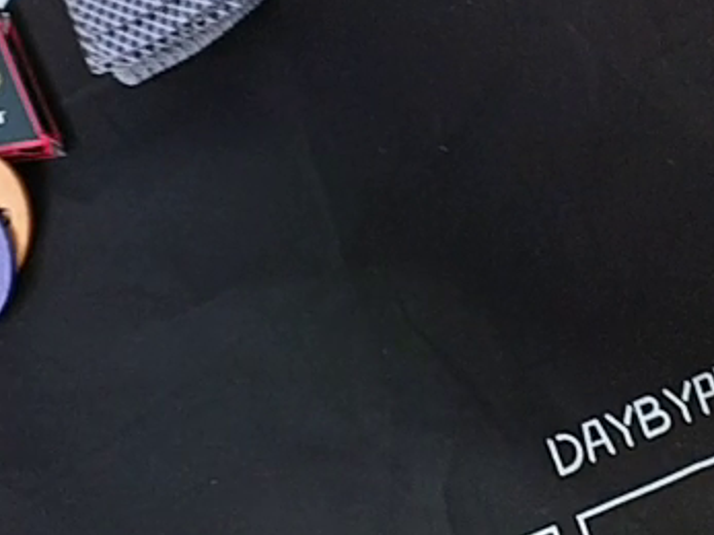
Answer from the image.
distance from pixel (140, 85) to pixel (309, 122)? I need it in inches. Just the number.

2.3

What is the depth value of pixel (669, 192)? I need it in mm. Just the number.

179

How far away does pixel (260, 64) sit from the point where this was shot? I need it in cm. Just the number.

20.2

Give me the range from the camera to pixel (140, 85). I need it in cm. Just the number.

20.9

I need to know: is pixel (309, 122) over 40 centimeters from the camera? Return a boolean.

False

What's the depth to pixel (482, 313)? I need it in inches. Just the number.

7.3

